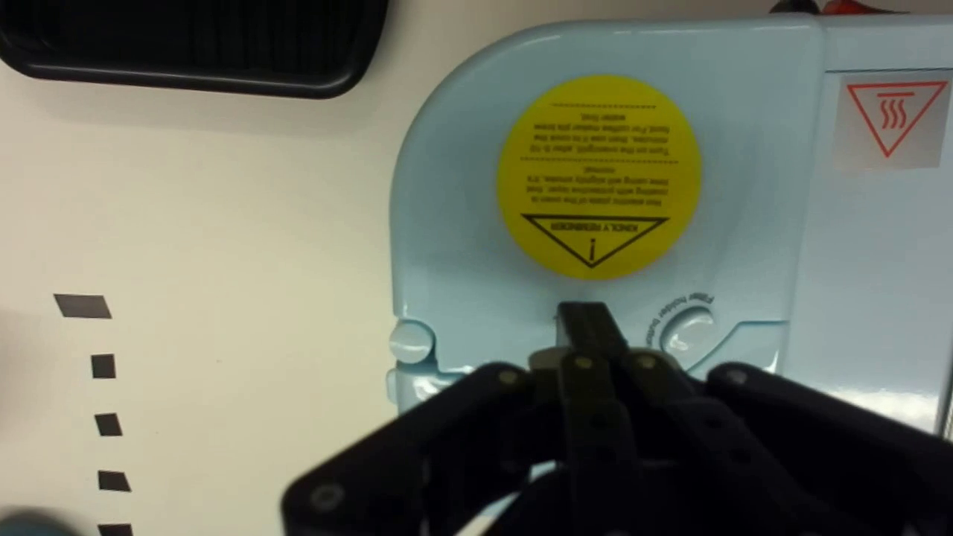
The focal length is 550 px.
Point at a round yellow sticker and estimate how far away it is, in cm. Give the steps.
Pixel: (600, 161)
Endpoints: (497, 177), (700, 177)
Size in pixels = 700 - 497 = 203 px
Real size: about 6.4 cm
Depth = focal length * real size / size in pixels = 550 * 6.4 / 203 = 17.3 cm
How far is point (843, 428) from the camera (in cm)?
10.2
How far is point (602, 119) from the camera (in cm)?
17.0
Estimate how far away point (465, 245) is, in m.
0.180
